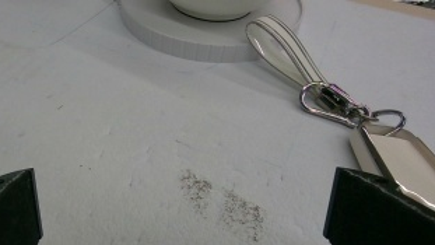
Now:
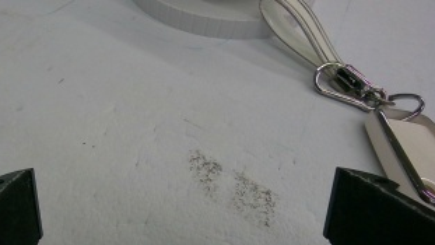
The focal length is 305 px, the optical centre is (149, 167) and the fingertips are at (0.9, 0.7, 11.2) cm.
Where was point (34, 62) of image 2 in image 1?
[35, 90]
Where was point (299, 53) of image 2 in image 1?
[285, 74]
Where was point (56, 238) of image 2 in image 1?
out of view
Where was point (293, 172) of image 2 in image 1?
[280, 188]
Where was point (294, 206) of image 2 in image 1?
[282, 221]
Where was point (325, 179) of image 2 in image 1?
[312, 194]
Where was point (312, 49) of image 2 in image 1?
[297, 70]
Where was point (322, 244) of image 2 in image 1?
out of view
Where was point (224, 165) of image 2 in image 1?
[214, 184]
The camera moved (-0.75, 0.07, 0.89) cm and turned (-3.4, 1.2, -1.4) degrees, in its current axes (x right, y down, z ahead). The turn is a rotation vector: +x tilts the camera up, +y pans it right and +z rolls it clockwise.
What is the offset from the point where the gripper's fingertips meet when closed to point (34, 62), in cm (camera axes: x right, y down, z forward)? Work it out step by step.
Match in image 1: (35, 90)
Lens distortion: small
With the camera's turn undone = (35, 90) rotated by (3.4, -1.2, 1.4) degrees = (28, 67)
Shift in x = 28 - 34 = -6 px, too small to triangulate
Estimated depth ≈ 20.4 cm
Right of the camera = (x - centre x) · depth / focal length = (34 - 149) · 20.4 / 305 = -7.7 cm
Down from the camera = (y - centre y) · depth / focal length = (62 - 167) · 20.4 / 305 = -7.0 cm
Offset = (right, down, depth) - fingertips = (-7.7, -7.0, 20.4) - (0.9, 0.7, 11.2) = (-8.6, -7.7, 9.2) cm
If I closed now, would that point be between the fingertips? no
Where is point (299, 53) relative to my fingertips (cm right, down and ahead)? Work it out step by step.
Match in image 1: (285, 74)
Lens distortion: small
With the camera's turn undone = (285, 74) rotated by (3.4, -1.2, 1.4) degrees = (282, 58)
Shift in x = 282 - 299 = -17 px
Pixels from centre = 282 - 149 = 133 px
Depth = (focal length · move right - pixels from centre · move ahead) / shift = (305 · (-0.75) - 133 · 0.89) / (-17) = (-228.75 - 118.37) / (-17) = -347.12 / (-17) = 20.4 cm
Right of the camera = (x - centre x) · depth / focal length = (299 - 149) · 20.4 / 305 = 10.0 cm
Down from the camera = (y - centre y) · depth / focal length = (53 - 167) · 20.4 / 305 = -7.6 cm
Offset = (right, down, depth) - fingertips = (10.0, -7.6, 20.4) - (0.9, 0.7, 11.2) = (9.1, -8.3, 9.2) cm
If I closed now, would that point be between the fingertips? no
